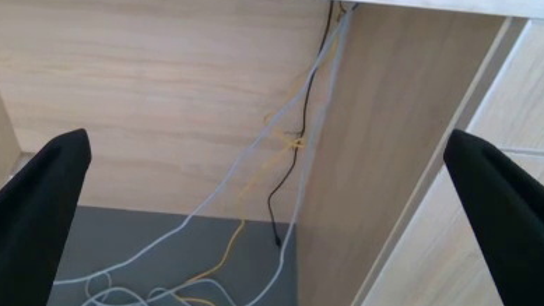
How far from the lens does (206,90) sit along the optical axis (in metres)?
0.87

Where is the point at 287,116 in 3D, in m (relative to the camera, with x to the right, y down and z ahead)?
(0.030, -0.071, 0.898)

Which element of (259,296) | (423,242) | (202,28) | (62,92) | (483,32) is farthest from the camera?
(259,296)

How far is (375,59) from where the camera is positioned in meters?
0.59

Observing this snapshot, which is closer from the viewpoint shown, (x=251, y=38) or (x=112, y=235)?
(x=251, y=38)

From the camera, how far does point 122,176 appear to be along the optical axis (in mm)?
1052

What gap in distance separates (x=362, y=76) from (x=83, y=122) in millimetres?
600

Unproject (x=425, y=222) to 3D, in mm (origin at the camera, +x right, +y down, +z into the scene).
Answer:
(142, 65, 432)

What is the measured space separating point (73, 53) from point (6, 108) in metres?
0.22

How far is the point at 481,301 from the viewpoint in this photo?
1.713ft

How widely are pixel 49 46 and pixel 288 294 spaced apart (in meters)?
0.71

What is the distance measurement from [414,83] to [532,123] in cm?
14.3

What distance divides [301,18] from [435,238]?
45.3 cm

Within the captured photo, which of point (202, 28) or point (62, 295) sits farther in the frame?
point (62, 295)

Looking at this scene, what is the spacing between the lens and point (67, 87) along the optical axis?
2.859 ft

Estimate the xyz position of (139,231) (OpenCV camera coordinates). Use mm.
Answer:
(-323, 190, 1086)

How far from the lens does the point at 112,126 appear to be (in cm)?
93.9

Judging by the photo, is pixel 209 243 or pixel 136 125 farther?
pixel 209 243

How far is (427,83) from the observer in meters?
0.43

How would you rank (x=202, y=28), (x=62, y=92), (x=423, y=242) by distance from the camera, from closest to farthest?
1. (x=423, y=242)
2. (x=202, y=28)
3. (x=62, y=92)

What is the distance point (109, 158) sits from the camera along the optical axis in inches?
39.68

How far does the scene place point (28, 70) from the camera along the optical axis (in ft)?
2.77

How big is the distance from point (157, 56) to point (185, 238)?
464 mm
